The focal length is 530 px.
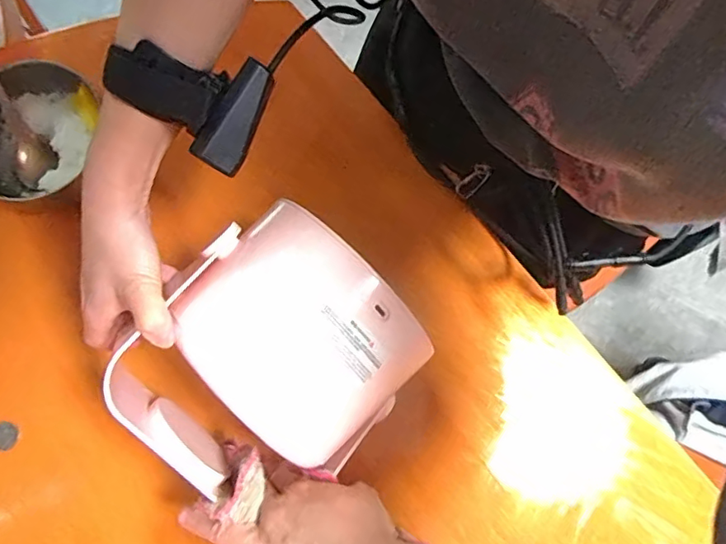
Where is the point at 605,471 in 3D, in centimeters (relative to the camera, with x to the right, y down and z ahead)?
(20.1, 16.7, 46.1)

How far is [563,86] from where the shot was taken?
0.285 m

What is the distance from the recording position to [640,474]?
0.462 meters

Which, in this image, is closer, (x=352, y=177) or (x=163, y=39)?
(x=163, y=39)

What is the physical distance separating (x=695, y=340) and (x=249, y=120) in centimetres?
117.8

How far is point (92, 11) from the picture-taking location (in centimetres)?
140.1

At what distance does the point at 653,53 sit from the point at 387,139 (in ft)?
0.963

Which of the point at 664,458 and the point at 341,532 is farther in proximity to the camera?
the point at 664,458

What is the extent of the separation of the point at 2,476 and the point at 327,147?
0.400 metres

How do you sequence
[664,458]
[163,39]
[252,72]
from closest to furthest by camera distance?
[163,39]
[252,72]
[664,458]

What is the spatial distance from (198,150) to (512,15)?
195 millimetres

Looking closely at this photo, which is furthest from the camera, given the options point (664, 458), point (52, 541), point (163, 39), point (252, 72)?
point (664, 458)

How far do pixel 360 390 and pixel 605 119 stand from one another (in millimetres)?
199

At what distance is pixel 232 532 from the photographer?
13.12 inches

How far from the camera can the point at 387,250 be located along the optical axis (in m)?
0.487

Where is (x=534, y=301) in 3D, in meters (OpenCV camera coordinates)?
(0.149, 0.026, 0.479)

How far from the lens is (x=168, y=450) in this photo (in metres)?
0.355

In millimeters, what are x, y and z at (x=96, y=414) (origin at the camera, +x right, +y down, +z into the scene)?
(-231, 123, 444)

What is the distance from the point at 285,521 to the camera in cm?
32.5

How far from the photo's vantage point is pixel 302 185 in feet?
1.637

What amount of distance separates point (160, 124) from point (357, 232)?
0.716ft

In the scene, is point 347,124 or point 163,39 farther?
point 347,124

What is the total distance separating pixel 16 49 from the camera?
1.614 feet
